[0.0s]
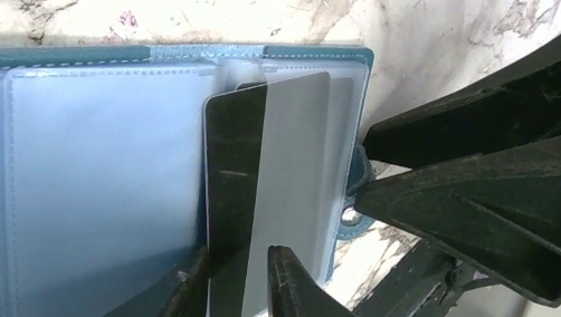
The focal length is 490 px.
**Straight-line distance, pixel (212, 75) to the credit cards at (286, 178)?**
The real-world distance between pixel (212, 75) and the credit cards at (286, 178) is approximately 51 millimetres.

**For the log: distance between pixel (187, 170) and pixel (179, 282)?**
Going straight from pixel (187, 170) to pixel (179, 282) covers 35 millimetres.

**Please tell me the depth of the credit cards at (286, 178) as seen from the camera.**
Measured from the camera, the credit cards at (286, 178) are 166 millimetres away.

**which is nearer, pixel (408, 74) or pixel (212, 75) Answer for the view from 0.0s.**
Depth-wise, of pixel (408, 74) and pixel (212, 75), the nearer is pixel (212, 75).

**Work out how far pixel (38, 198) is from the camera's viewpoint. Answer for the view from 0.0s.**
Pixel (38, 198) appears at a camera distance of 103 millimetres.

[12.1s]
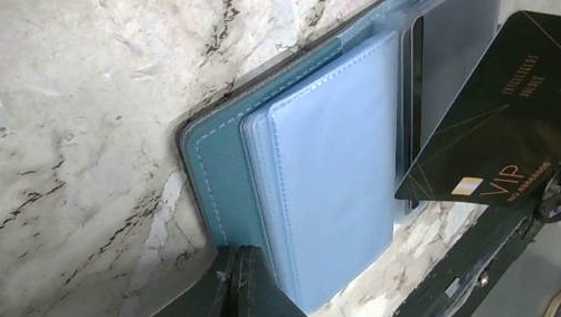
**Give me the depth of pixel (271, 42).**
Pixel (271, 42) sits 133 millimetres from the camera.

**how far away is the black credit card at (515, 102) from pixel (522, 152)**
The segment joining pixel (522, 152) and the black credit card at (515, 102) has a length of 25 millimetres.

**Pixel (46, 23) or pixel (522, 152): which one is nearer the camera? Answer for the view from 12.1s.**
Weighing pixel (46, 23) against pixel (522, 152) for camera distance, the nearer is pixel (46, 23).

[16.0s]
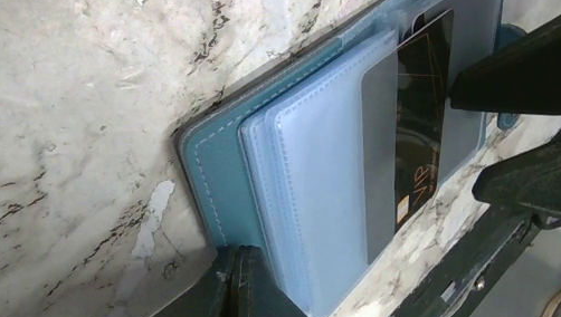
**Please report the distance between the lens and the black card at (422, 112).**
From the lens, the black card at (422, 112) is about 181 millimetres away.

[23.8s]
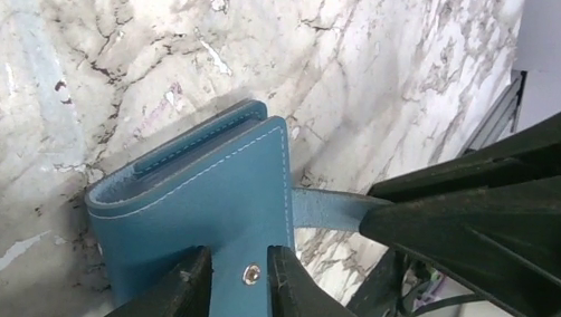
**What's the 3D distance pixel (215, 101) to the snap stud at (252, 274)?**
Measured point to point, pixel (215, 101) and the snap stud at (252, 274) are 62 millimetres apart.

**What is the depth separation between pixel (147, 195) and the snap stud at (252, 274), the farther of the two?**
The snap stud at (252, 274) is farther from the camera than pixel (147, 195) by 43 millimetres.

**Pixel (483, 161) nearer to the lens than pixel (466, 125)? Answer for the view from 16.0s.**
no

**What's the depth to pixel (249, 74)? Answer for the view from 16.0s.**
The range from the camera to pixel (249, 74) is 130 millimetres.

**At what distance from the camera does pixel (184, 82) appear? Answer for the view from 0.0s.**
The depth of pixel (184, 82) is 123 millimetres.

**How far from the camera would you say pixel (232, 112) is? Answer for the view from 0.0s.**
Pixel (232, 112) has a depth from the camera of 137 millimetres.

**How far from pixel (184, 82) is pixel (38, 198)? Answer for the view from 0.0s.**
Pixel (38, 198) and pixel (184, 82) sit about 45 millimetres from each other.

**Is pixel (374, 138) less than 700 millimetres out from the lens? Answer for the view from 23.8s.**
yes

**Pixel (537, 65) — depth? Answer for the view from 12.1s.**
The scene depth at pixel (537, 65) is 146 millimetres.

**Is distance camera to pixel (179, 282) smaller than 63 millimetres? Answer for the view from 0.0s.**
no

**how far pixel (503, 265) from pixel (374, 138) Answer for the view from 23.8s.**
The estimated distance from pixel (374, 138) to pixel (503, 265) is 124 millimetres.

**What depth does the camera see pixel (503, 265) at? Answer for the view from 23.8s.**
Pixel (503, 265) appears at a camera distance of 183 millimetres.

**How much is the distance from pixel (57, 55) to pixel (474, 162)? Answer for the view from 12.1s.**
The 3D distance between pixel (57, 55) and pixel (474, 162) comes to 144 millimetres.

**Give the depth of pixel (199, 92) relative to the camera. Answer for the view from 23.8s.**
The range from the camera to pixel (199, 92) is 155 millimetres.

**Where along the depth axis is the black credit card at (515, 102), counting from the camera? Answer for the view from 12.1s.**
The distance from the camera to the black credit card at (515, 102) is 157 millimetres.

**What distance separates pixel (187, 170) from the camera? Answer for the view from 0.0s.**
Along the camera's viewing axis, pixel (187, 170) is 131 millimetres out.

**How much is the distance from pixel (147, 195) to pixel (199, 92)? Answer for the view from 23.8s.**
The Euclidean distance from pixel (147, 195) to pixel (199, 92) measures 44 millimetres.

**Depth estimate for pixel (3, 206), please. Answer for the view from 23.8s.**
The range from the camera to pixel (3, 206) is 108 millimetres.

